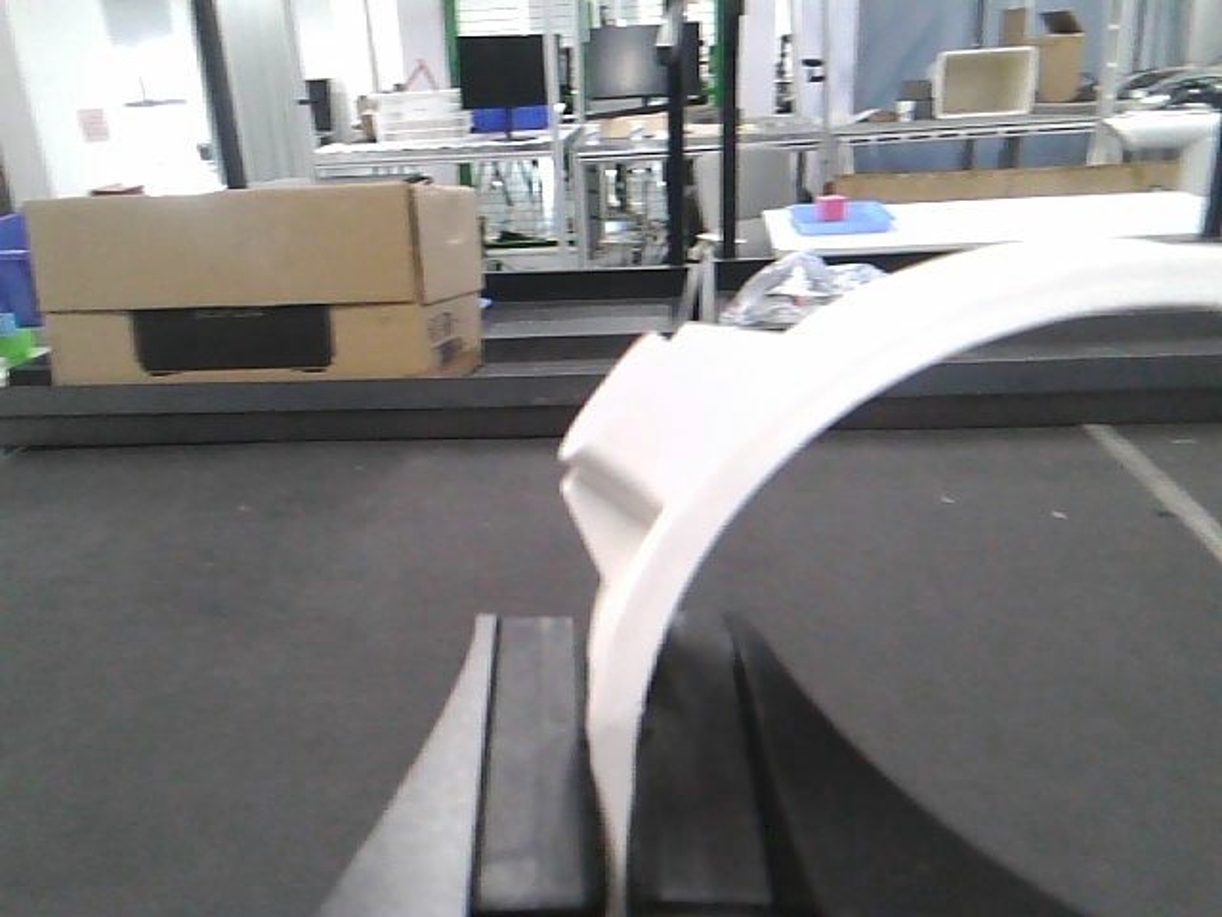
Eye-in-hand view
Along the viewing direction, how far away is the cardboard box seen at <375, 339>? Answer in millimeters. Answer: 1064 mm.
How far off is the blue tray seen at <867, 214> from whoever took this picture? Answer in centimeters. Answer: 215.0 cm.
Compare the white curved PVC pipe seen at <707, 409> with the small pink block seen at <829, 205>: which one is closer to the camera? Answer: The white curved PVC pipe.
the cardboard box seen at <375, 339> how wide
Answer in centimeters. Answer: 8.1 cm.
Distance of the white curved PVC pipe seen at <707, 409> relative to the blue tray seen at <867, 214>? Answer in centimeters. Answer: 219.2 cm.
